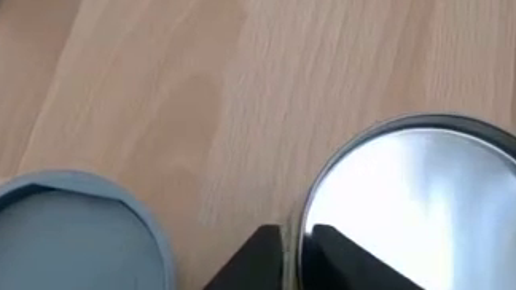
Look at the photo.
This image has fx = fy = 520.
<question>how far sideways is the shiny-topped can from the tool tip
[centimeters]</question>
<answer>3.4 right</answer>
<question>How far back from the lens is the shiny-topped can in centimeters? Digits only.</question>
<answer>12.0</answer>
